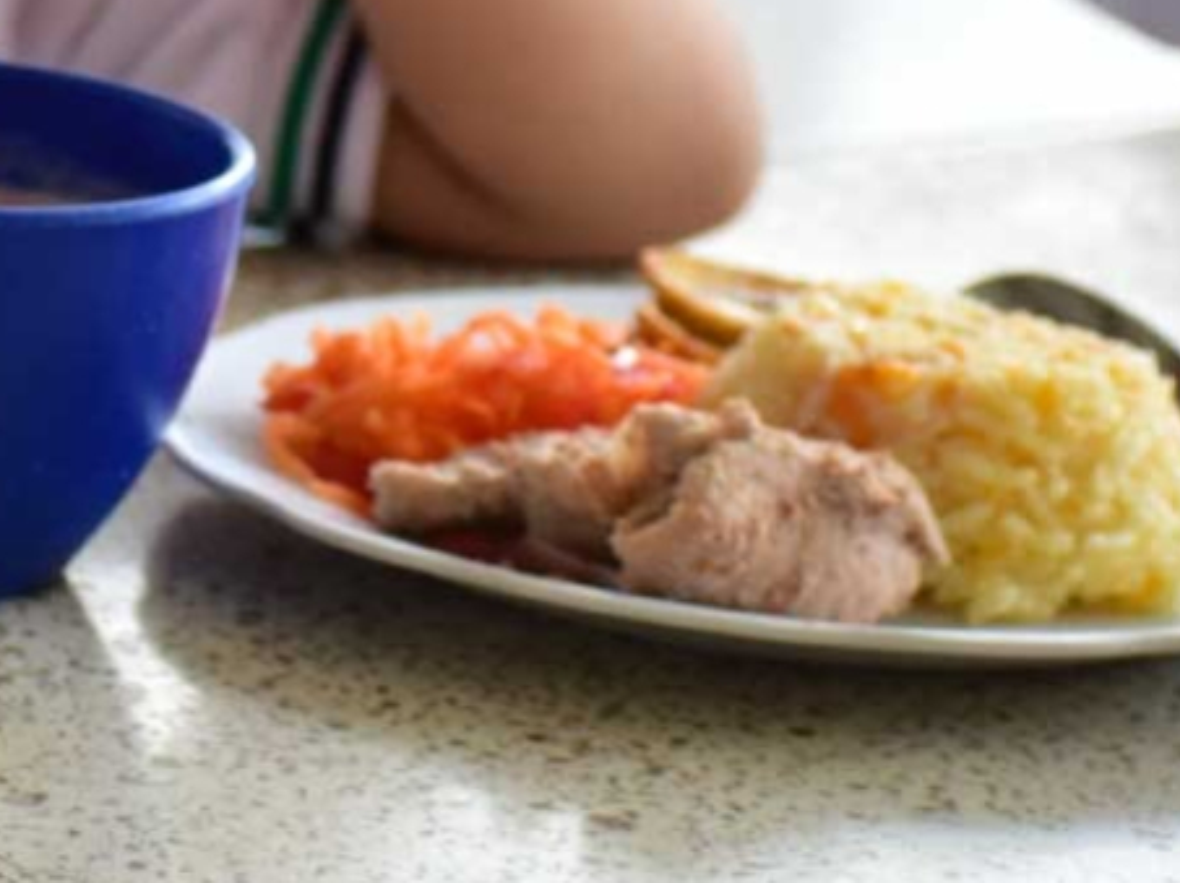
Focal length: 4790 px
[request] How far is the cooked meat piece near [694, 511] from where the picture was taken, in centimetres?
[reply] 80.7 cm
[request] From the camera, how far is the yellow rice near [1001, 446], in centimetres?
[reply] 84.1 cm
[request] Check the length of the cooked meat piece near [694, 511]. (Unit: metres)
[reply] 0.097 m
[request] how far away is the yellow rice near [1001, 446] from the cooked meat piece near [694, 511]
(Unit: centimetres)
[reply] 6.6 cm
